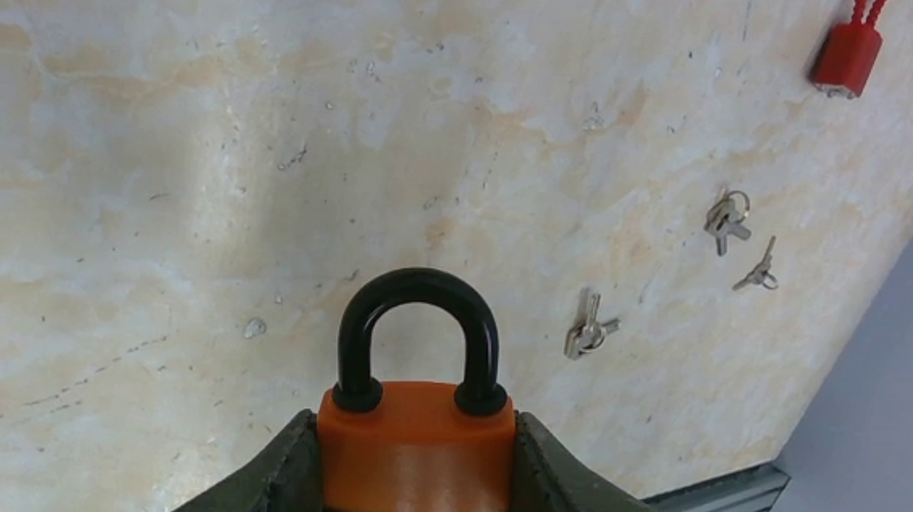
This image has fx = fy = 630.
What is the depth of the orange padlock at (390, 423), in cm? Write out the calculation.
Actual size ≈ 4.1 cm
Edge pixels: (317, 423), (514, 423)
Size in the image = 514 - 317 = 197 px
Depth = focal length × actual size / size in the image = 630 × 4.1 / 197 = 13.1 cm
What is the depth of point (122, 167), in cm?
18.7
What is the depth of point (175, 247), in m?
0.207
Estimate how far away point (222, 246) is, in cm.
21.6
